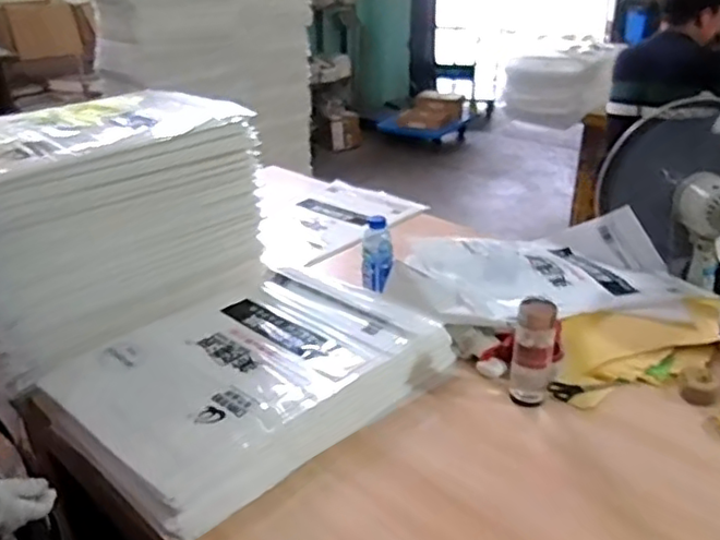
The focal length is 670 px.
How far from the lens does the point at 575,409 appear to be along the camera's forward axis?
46.20 inches

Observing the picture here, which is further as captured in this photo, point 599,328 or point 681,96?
point 681,96

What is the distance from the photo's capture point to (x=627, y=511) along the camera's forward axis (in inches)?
38.20

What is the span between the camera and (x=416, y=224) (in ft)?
6.395

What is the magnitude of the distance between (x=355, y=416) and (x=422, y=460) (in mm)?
137

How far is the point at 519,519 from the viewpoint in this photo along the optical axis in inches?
38.04

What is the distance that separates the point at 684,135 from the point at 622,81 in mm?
602

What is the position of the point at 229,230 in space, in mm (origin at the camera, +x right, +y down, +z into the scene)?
(-294, -88, 1513)

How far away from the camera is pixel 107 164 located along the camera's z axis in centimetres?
122.0

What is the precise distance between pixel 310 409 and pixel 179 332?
0.352m

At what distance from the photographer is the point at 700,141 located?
1.814 meters

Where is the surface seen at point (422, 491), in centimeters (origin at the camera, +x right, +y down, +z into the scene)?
(9.5, 33.6, 101.7)

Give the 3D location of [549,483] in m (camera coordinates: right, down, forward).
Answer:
(0.287, 0.325, 1.022)

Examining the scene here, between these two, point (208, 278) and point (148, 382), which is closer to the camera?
point (148, 382)

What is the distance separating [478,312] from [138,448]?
2.227 ft

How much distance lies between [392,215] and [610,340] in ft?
2.693

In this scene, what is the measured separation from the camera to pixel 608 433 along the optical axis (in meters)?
1.115

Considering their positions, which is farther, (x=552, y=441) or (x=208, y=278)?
(x=208, y=278)

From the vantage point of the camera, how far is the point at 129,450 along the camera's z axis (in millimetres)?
1003

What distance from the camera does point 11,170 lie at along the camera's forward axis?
109.0cm

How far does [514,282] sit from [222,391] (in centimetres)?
72.9

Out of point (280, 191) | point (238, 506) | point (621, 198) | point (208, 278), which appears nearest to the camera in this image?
point (238, 506)

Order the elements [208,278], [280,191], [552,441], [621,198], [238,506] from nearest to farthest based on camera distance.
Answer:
1. [238,506]
2. [552,441]
3. [208,278]
4. [621,198]
5. [280,191]
